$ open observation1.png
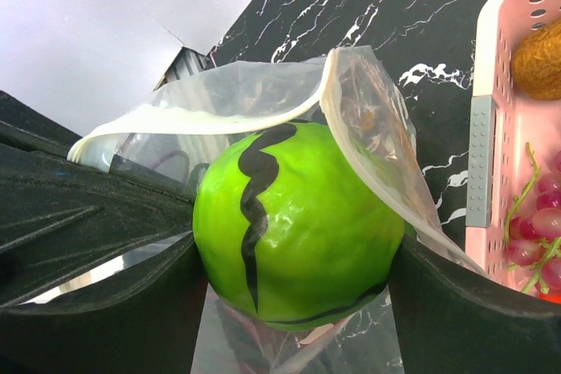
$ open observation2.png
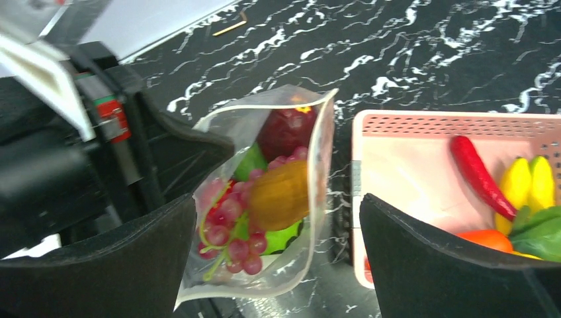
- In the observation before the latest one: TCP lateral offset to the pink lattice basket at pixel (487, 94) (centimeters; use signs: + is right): 11
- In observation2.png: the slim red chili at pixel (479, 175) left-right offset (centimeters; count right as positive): 27
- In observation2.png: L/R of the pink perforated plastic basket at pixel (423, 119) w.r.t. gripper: right
